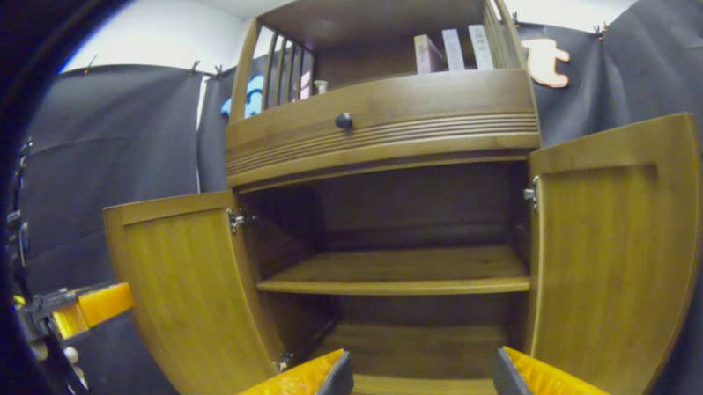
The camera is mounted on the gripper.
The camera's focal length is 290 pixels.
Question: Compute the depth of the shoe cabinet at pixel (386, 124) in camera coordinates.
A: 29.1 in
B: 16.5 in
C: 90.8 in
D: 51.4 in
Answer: B

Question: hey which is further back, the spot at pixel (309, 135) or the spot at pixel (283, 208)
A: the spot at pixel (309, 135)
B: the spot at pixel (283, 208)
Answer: B

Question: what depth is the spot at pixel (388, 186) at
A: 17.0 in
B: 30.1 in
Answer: B

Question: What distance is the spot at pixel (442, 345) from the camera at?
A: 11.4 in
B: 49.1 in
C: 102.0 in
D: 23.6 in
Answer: D

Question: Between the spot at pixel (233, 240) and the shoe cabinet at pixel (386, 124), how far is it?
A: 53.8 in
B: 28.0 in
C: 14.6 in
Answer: C

